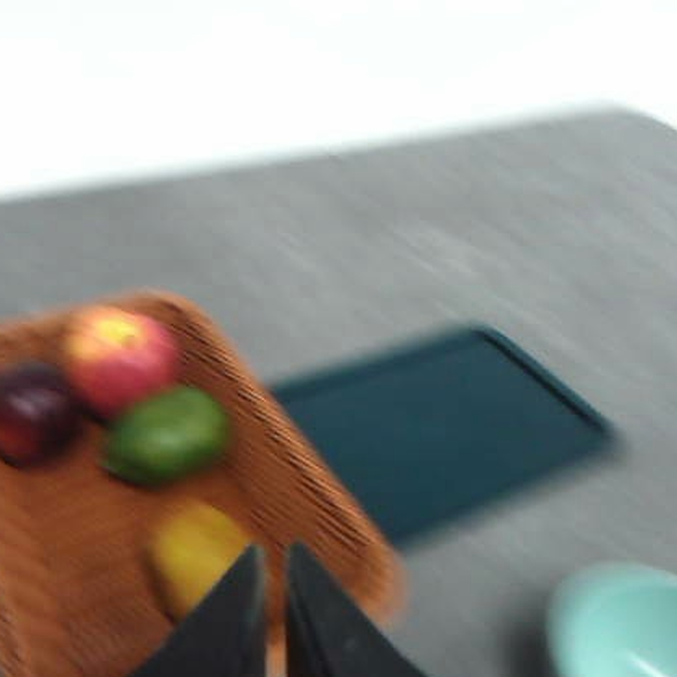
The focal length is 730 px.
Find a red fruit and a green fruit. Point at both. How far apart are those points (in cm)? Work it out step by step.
Red fruit: at (31, 408), depth: about 44.5 cm
Green fruit: at (172, 433), depth: about 44.6 cm
Difference across the image: about 8.6 cm
Depth difference = 44.6 - 44.5 = 0.1 cm
Total distance = sqrt(difference across the image^2 + depth difference^2) = sqrt(8.6^2 + 0.1^2) = 8.6 cm
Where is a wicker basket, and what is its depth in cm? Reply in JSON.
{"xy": [54, 533], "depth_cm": 44.0}
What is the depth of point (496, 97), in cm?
101.4
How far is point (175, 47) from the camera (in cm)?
74.6
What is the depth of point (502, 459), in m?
0.54
